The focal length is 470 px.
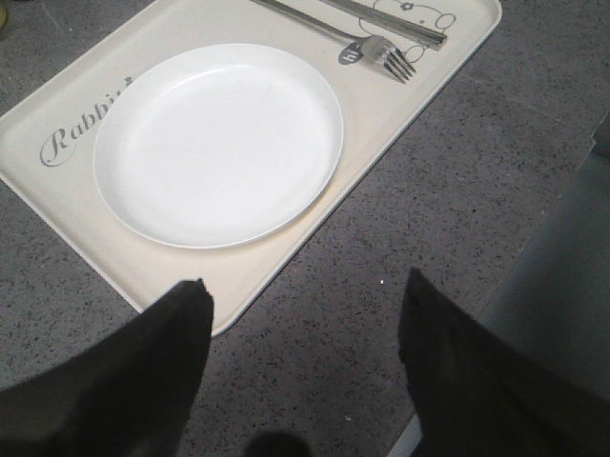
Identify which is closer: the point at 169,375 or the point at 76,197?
the point at 169,375

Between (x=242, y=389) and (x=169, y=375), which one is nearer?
(x=169, y=375)

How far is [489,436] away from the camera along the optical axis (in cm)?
7.8

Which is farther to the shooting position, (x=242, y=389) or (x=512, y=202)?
(x=512, y=202)

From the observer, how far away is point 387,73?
0.38 meters

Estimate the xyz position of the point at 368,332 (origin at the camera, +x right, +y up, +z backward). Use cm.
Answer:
(3.8, -7.6, -28.5)

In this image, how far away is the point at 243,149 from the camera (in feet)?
1.17

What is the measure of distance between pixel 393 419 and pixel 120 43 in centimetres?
38.0

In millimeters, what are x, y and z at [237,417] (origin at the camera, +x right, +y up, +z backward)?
(-39, -120, -268)

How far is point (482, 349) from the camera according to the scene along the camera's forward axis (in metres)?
0.08

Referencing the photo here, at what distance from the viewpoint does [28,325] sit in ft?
1.01

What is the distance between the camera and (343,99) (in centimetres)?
37.3

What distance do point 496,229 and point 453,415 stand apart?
24.2cm

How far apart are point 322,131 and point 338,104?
0.02m

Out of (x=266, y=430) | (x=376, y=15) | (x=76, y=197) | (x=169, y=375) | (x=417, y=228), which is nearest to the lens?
(x=169, y=375)

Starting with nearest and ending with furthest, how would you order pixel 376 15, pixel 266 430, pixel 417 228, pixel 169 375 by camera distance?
pixel 169 375
pixel 266 430
pixel 417 228
pixel 376 15

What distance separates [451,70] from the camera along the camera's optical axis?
0.37 meters

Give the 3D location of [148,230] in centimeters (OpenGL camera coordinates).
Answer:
(-10.8, -1.6, -32.2)

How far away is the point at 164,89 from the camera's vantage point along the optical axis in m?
0.38

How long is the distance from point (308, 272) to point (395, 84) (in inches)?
6.78

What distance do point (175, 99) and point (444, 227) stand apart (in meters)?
0.23

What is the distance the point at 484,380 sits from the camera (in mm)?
78

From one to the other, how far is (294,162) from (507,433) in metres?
0.28
